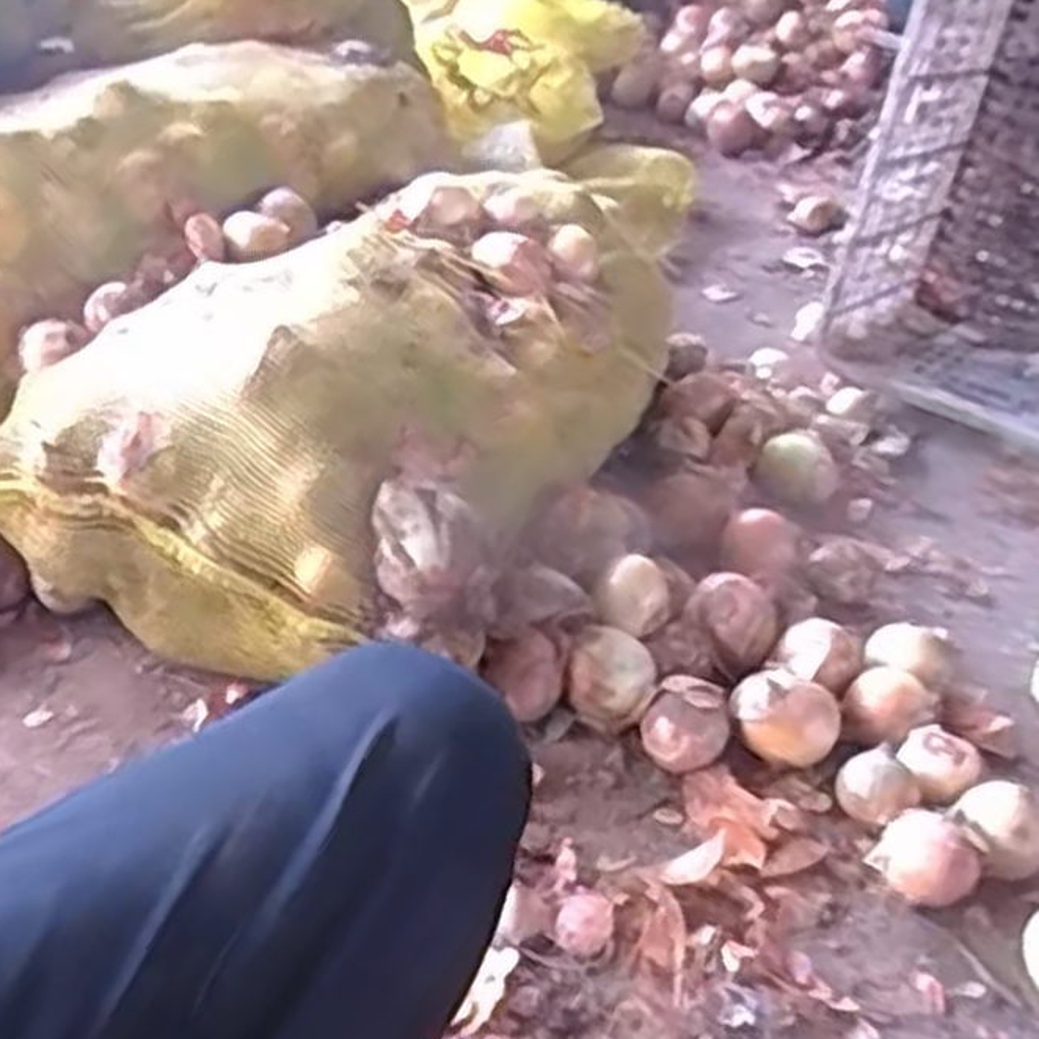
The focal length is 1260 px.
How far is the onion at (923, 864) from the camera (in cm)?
84.9
